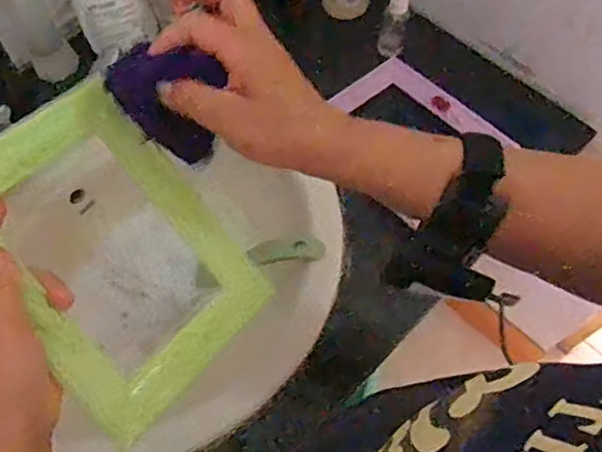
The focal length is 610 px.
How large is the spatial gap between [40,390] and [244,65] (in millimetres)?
226

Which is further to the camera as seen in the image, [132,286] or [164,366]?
[132,286]

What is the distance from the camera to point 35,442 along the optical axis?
0.343 meters

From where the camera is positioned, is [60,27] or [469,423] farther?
[60,27]

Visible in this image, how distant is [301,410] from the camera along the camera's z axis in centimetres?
61.1

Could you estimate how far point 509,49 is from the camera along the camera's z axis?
0.762 m

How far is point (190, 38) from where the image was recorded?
36.9 cm

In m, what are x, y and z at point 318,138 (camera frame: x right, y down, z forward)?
(0.010, -0.052, 0.363)

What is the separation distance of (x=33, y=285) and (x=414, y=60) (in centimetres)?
58.5

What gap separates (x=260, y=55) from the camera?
1.217 feet

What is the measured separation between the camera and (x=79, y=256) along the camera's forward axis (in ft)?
2.396

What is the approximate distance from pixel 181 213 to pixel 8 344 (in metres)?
0.150

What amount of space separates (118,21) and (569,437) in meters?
0.702

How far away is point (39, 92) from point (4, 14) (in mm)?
111

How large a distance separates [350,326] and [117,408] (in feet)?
1.002

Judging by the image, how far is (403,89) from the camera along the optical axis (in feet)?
2.504

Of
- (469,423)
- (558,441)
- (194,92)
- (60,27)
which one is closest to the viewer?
(558,441)

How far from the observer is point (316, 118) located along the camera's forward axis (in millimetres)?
367

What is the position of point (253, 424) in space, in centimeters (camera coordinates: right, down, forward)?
(-4.8, 19.6, 60.8)

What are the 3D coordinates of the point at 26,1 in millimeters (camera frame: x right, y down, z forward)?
(-329, -269, 709)

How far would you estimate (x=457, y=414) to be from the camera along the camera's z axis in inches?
9.90

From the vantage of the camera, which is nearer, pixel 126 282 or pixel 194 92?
pixel 194 92

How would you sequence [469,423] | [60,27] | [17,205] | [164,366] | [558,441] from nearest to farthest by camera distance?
[558,441]
[469,423]
[164,366]
[17,205]
[60,27]
